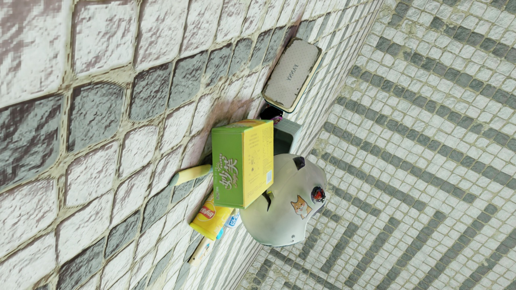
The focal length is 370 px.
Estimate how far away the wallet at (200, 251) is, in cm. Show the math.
Edges: (209, 238), (192, 266)
Real size ≈ 9.6 cm
Apparent size = sqrt((209 - 192)^2 + (266 - 238)^2) = 33 px
Distance = focal length * real size / apparent size = 370 * 9.6 / 33 = 107.6 cm
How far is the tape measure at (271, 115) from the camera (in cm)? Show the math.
Edges: (262, 111), (282, 119)
Real size ≈ 5.6 cm
Apparent size = sqrt((282 - 262)^2 + (119 - 111)^2) = 22 px
Distance = focal length * real size / apparent size = 370 * 5.6 / 22 = 94.2 cm
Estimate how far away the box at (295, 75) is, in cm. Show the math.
Edges: (310, 42), (275, 107)
Real size ≈ 17.7 cm
Apparent size = sqrt((310 - 275)^2 + (107 - 42)^2) = 74 px
Distance = focal length * real size / apparent size = 370 * 17.7 / 74 = 88.5 cm
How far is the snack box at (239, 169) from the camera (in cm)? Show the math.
Edges: (242, 120), (242, 208)
Real size ≈ 19.0 cm
Apparent size = 208 - 120 = 88 px
Distance = focal length * real size / apparent size = 370 * 19.0 / 88 = 79.9 cm
